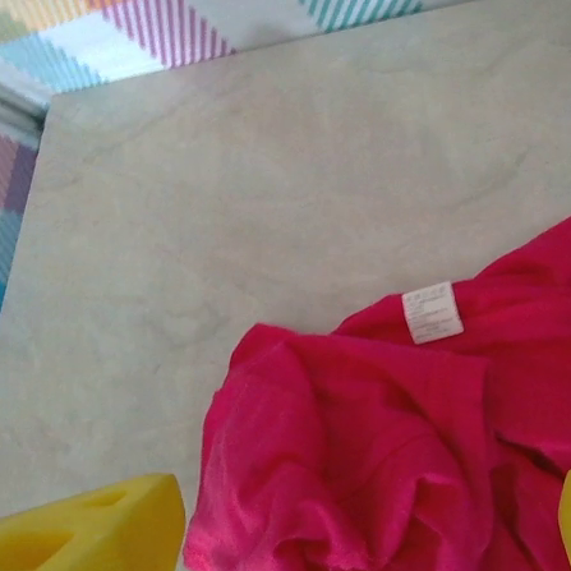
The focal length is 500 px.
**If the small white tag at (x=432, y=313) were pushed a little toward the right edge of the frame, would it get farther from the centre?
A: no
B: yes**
B

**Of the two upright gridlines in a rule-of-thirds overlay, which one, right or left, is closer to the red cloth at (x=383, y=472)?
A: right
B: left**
A

